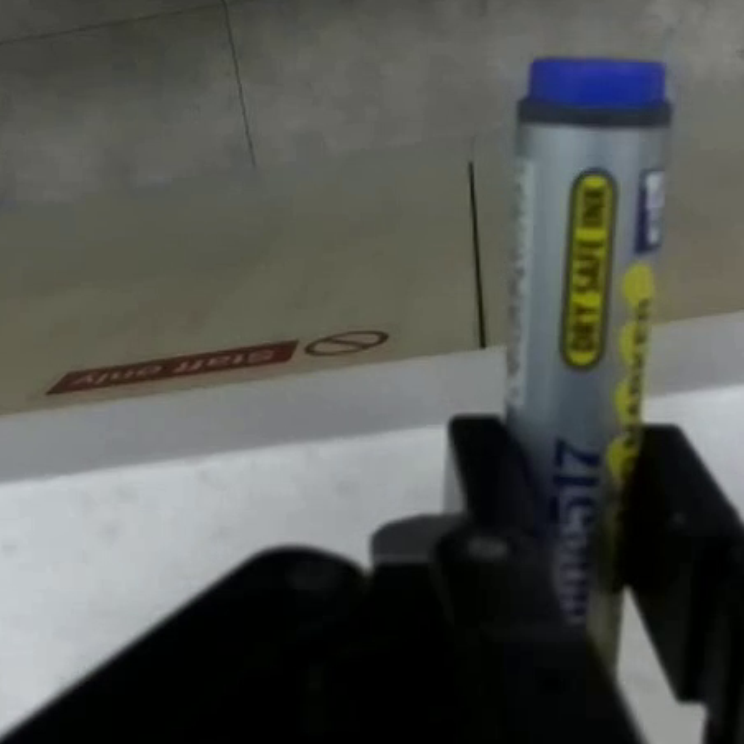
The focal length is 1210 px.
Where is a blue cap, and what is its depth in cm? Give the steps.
Pixel: (593, 83)
Opposite edges: (529, 80), (666, 85)
Size in pixels = sqrt((666 - 529)^2 + (85 - 80)^2) = 137 px
True size: about 1.6 cm
Distance = focal length * true size / size in pixels = 1210 * 1.6 / 137 = 14.1 cm
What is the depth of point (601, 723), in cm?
9.3
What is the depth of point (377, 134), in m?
1.065
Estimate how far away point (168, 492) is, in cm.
21.1
